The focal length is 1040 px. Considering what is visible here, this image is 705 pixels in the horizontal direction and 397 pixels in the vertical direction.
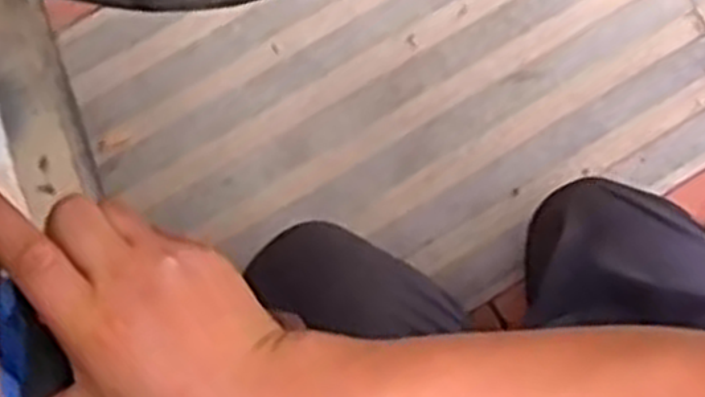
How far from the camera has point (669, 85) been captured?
0.98 meters

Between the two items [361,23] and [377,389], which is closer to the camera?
[377,389]

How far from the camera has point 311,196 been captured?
99.7cm

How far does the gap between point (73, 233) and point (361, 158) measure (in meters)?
0.54

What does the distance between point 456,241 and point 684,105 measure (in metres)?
0.26

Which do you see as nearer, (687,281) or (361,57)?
(687,281)

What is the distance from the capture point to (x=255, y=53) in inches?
40.30

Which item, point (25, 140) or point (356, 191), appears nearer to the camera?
point (25, 140)

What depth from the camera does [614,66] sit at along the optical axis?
1008 mm

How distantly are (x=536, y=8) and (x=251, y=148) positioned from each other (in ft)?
1.02

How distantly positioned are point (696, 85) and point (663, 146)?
0.07m

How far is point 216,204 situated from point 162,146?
0.08m

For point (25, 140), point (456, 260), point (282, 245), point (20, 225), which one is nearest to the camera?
point (20, 225)

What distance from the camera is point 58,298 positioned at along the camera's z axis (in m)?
0.44

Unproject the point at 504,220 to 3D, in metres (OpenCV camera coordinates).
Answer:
(0.143, 0.020, 0.968)

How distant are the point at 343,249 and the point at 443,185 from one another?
20.2 cm

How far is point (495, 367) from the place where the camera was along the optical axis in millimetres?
443

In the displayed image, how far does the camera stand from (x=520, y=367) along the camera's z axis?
44.0cm

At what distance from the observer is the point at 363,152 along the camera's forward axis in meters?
0.99

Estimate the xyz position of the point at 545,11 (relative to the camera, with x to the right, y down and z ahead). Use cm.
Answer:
(19.2, -18.6, 101.9)

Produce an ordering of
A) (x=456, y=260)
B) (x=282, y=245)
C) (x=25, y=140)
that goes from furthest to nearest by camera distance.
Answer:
(x=456, y=260) > (x=282, y=245) > (x=25, y=140)

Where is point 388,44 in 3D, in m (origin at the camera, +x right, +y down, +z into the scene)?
(0.035, -0.149, 1.002)

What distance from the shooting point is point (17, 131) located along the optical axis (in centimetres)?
69.3
